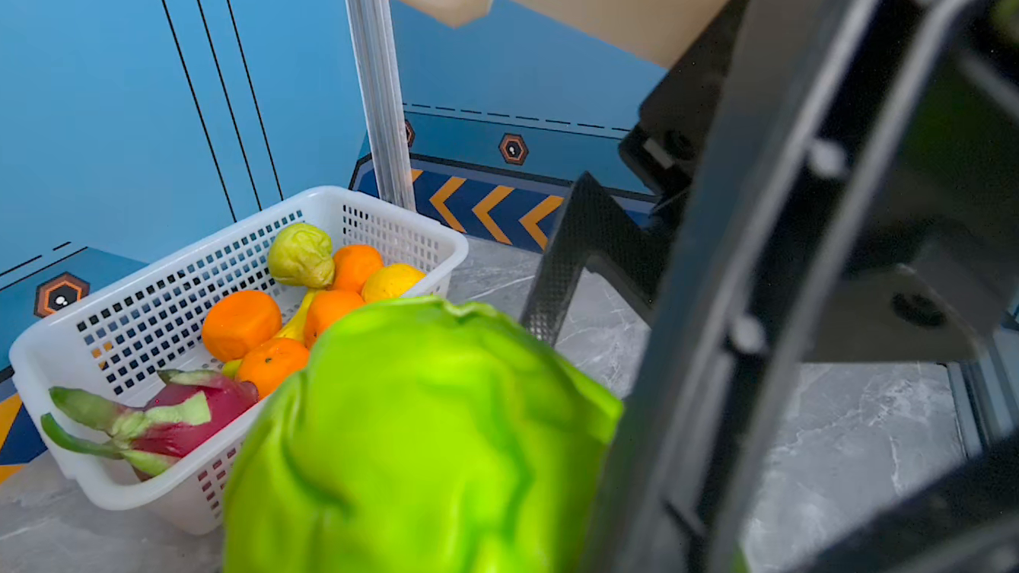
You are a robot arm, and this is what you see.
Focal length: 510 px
What width must the gripper clear to close on the green bumpy fruit at (299,258)? A rough figure will do. Tell me briefly. About 3 in, judging by the image.
distance from camera to the white perforated basket? A rough figure will do. Tell me briefly. Estimated at 19 in.
If I'm looking through this camera, how far away is the green bumpy fruit at (299,258)? A rough figure will do. Tell me briefly. That's 22 in.
